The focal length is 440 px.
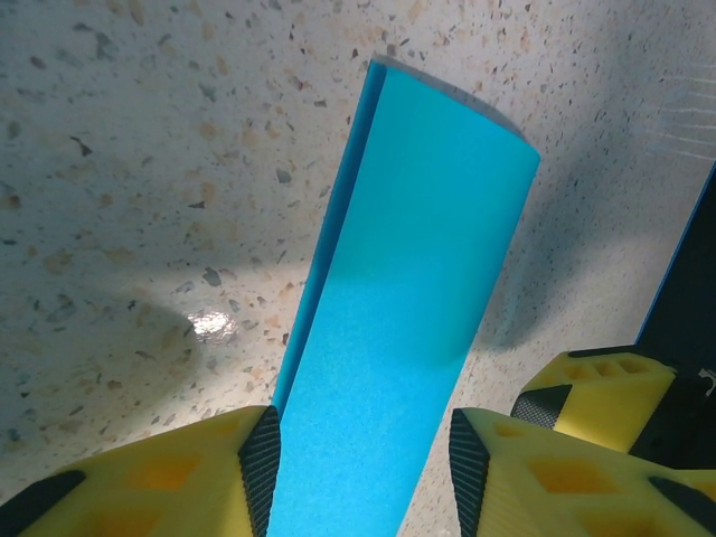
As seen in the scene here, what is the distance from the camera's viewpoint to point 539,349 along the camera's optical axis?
272 mm

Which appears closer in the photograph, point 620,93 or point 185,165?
point 185,165

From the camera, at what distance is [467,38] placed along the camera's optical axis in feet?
0.40

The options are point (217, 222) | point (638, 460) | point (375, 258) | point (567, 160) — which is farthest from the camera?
point (567, 160)

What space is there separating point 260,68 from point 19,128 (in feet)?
0.13

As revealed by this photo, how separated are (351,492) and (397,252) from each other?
0.10 meters

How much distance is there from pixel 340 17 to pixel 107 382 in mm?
87

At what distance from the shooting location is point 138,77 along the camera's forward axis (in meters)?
0.07

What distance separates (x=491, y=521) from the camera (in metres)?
0.07

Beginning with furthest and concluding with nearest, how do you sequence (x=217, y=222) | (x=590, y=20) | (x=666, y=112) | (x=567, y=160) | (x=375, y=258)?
1. (x=666, y=112)
2. (x=567, y=160)
3. (x=590, y=20)
4. (x=375, y=258)
5. (x=217, y=222)

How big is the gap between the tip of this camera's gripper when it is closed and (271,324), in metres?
0.03

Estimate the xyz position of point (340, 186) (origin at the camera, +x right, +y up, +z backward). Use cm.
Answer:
(-0.4, 2.0, -10.7)

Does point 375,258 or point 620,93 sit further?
point 620,93

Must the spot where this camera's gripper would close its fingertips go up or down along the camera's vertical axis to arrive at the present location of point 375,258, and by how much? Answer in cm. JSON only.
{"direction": "up", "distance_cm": 3.7}

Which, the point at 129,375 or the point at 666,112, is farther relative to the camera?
the point at 666,112

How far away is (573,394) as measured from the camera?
0.17 metres

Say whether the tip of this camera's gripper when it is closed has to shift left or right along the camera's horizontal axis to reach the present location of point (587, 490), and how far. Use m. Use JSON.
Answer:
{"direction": "right", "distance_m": 0.033}

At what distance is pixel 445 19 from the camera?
11.2 centimetres

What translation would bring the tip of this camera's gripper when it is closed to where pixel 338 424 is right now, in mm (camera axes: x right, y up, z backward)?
(-8, -17, -48)

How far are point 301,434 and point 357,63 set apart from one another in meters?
0.10

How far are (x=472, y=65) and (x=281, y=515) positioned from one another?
14.9cm

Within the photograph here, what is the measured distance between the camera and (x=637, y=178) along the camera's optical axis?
0.945 ft

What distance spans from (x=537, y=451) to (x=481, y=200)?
3.94 inches

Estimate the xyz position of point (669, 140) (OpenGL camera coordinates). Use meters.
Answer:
(0.226, 0.093, -0.312)

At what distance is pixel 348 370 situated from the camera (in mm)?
134

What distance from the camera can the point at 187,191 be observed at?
0.08 meters

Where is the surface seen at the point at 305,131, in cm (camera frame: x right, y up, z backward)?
(-1.1, 3.0, -9.5)
